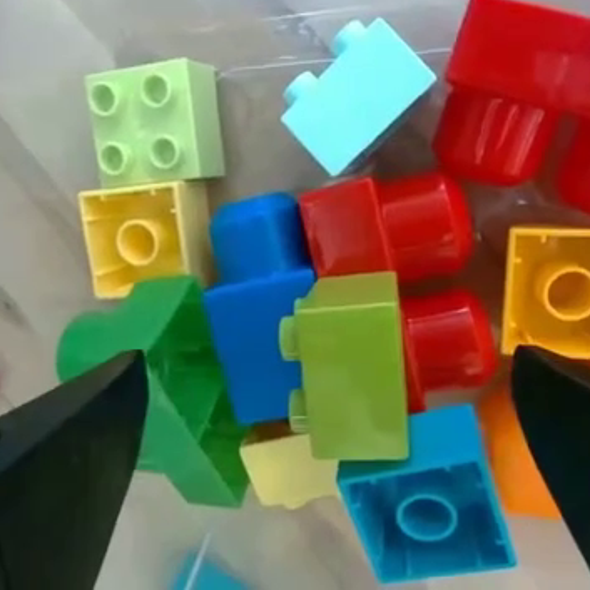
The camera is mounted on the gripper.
Prompt: How wide do my fingers need to spread to hold the green block at pixel (154, 111)?
(A) 2 cm (B) 4 cm (C) 7 cm
Response: B

